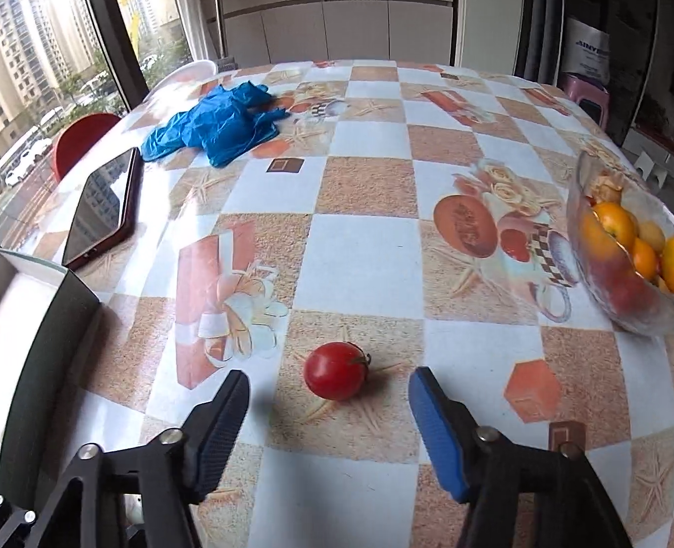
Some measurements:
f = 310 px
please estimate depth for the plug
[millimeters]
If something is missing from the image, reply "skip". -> skip
Does the small red tomato appear deeper in the image than pixel (376,265)? (Y/N)
If something is missing from the image, reply "skip". -> N
